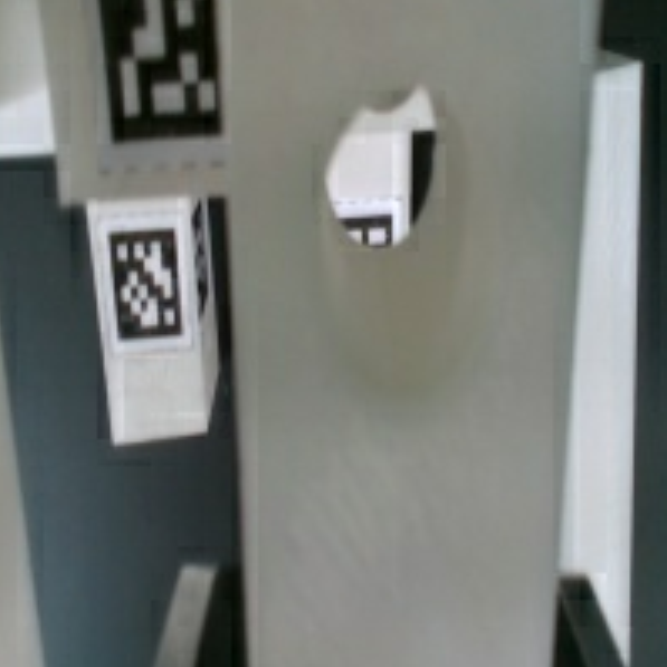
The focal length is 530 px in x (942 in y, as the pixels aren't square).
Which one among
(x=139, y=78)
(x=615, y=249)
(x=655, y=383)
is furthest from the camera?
(x=655, y=383)

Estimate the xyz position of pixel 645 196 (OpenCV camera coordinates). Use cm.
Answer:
(11.4, -2.8, 19.1)

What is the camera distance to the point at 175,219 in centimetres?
17.2

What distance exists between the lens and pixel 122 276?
175 mm

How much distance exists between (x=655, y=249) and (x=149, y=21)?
0.184 metres

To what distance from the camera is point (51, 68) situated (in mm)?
92

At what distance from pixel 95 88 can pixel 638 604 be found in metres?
0.237

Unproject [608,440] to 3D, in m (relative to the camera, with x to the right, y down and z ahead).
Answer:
(0.093, 0.020, 0.178)

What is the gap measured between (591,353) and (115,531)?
0.185 metres

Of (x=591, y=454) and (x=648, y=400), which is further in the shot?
(x=648, y=400)

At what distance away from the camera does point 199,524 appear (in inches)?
8.68

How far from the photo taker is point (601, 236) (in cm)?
16.2

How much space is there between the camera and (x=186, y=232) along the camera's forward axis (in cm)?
17.3

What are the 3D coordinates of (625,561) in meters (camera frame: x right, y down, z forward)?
(0.106, 0.047, 0.191)

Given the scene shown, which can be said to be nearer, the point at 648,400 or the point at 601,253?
the point at 601,253

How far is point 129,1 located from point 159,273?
91 mm

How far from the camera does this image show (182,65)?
0.300 ft

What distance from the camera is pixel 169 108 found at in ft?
0.305

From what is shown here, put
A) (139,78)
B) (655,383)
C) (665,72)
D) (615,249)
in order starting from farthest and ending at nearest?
1. (655,383)
2. (665,72)
3. (615,249)
4. (139,78)

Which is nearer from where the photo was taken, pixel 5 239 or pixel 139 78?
pixel 139 78

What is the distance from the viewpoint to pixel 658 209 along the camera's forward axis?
7.56 inches

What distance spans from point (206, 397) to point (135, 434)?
0.081ft
